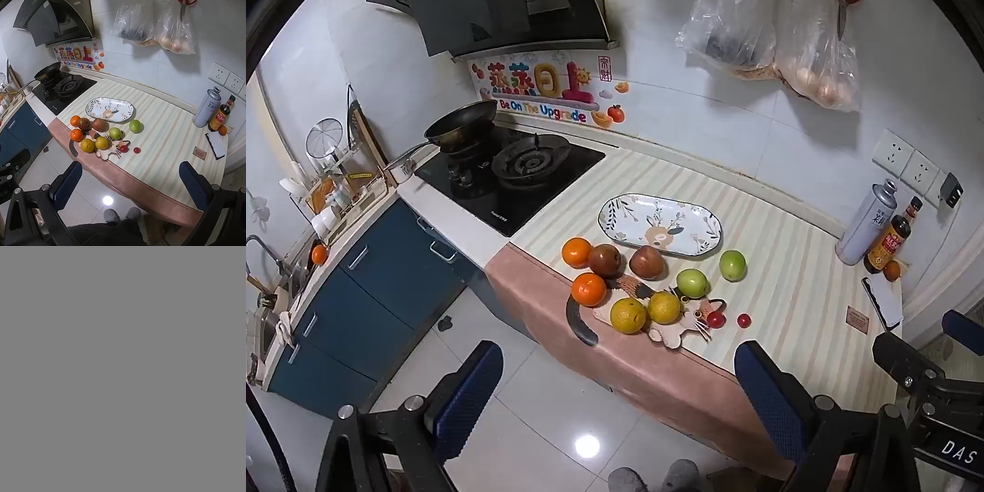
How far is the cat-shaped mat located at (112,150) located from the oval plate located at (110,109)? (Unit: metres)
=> 0.252
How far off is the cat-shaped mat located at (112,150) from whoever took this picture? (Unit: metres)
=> 0.521
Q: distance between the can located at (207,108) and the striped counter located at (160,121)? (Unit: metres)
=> 0.261
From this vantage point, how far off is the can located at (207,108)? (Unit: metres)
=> 0.447
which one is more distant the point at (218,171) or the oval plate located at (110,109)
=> oval plate located at (110,109)
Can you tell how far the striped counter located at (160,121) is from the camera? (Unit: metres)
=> 0.600
